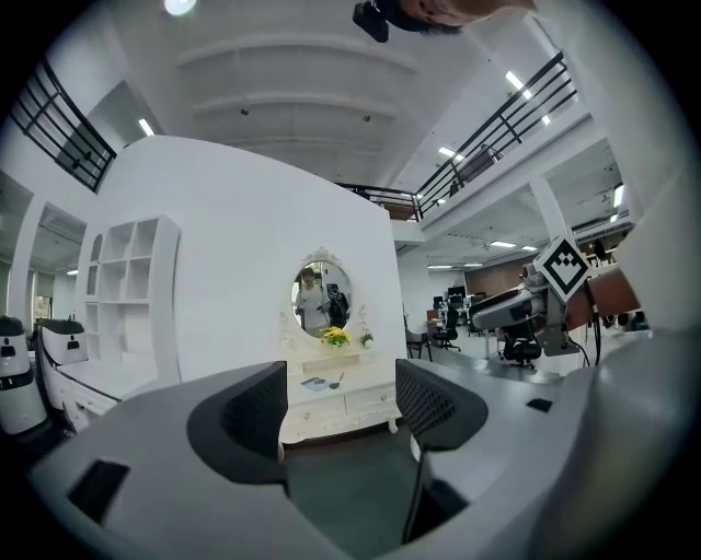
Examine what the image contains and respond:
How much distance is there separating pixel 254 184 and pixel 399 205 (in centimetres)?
365.9

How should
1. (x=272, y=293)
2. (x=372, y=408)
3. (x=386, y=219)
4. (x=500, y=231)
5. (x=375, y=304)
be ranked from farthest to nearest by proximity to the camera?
(x=500, y=231) → (x=386, y=219) → (x=375, y=304) → (x=272, y=293) → (x=372, y=408)

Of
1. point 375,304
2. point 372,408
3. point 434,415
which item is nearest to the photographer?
point 434,415

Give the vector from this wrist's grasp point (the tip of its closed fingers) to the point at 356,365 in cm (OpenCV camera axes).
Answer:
(4.7, 53.5, 93.5)

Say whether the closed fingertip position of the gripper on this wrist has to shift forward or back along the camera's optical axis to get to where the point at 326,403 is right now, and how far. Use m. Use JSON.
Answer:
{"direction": "forward", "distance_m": 0.581}

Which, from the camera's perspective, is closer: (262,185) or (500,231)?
(262,185)

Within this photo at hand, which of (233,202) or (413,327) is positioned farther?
(413,327)

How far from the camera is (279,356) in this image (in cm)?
102.1

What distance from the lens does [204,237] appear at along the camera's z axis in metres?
1.076

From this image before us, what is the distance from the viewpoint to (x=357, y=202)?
146.2cm

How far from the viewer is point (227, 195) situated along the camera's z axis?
1.171 metres

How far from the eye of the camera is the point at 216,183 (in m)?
1.165

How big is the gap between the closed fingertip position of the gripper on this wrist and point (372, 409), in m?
0.903

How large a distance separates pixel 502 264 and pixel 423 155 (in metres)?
4.963

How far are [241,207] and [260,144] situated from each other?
4.937 meters

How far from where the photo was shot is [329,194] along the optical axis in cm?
139.2

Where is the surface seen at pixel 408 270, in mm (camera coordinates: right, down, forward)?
(1813, -267, 4865)

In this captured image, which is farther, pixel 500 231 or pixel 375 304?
pixel 500 231

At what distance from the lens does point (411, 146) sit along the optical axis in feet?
12.587

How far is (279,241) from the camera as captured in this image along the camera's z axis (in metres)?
1.181

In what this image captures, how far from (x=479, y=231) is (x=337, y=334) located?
4.272m

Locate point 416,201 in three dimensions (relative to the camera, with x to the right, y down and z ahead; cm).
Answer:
(181.3, -207.0, 397.2)

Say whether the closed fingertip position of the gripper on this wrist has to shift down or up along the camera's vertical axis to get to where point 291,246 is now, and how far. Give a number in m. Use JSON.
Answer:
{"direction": "up", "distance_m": 0.301}

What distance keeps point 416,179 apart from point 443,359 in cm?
578.0

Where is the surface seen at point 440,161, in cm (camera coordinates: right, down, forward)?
(308.0, -395.6, 439.6)

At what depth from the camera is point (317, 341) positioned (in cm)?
110.7

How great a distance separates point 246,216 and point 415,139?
4985mm
